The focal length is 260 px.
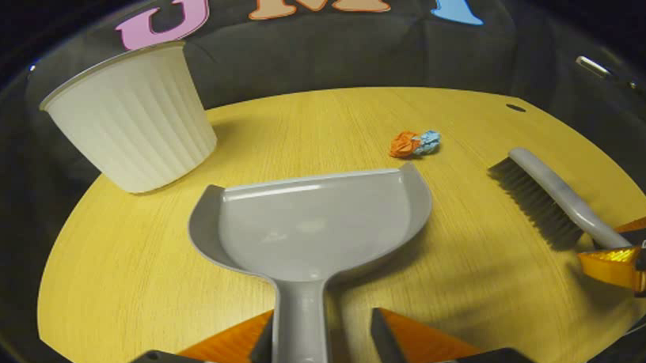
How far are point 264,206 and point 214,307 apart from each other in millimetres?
114

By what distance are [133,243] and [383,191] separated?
0.283m

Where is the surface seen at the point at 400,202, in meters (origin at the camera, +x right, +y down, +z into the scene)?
(0.070, 0.020, 0.216)

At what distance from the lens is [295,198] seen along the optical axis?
0.764 feet

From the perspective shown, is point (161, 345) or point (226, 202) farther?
point (226, 202)

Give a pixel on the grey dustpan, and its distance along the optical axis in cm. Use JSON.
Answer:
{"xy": [312, 228], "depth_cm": 20.4}

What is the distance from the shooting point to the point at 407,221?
19.8cm

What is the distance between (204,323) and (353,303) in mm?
115

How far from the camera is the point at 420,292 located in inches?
5.91

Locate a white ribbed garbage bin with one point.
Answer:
(134, 126)

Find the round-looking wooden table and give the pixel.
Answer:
[138, 277]

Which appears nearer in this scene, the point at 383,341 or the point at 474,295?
the point at 383,341

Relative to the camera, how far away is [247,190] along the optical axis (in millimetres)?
242

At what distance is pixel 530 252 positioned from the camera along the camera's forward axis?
15.9 cm

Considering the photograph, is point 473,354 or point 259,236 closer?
point 473,354

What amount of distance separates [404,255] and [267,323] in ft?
0.386

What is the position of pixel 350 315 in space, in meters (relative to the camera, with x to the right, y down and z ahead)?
(0.018, 0.100, 0.143)

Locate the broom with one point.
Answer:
(550,197)

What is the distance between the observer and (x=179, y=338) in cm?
13.2

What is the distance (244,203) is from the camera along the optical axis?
237mm

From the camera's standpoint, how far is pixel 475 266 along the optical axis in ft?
0.524
